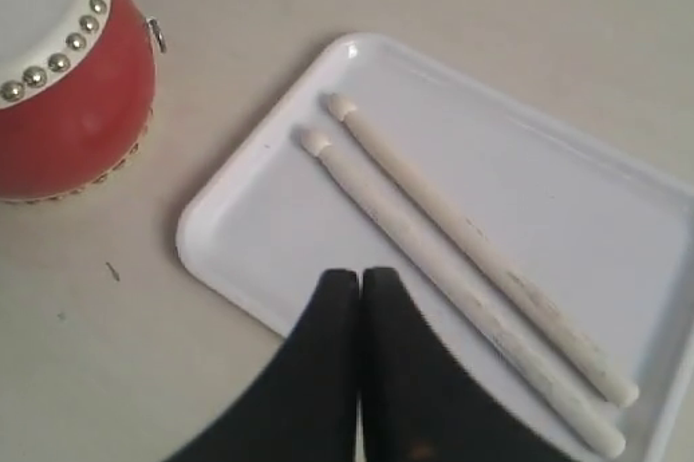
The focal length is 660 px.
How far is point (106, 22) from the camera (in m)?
0.329
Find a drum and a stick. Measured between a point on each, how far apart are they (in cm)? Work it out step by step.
Drum: at (42, 56), depth ≈ 30.7 cm
Stick: at (602, 435), depth ≈ 31.4 cm
Gap in the image plane ≈ 31.5 cm
Depth gap = 31.4 - 30.7 = 0.7 cm
Distance = √(gap in the image plane² + depth gap²) = √(31.5² + 0.7²) = 31.5 cm
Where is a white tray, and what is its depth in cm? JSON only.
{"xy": [629, 247], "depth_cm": 36.7}
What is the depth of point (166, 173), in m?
0.392
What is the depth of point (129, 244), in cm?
36.7
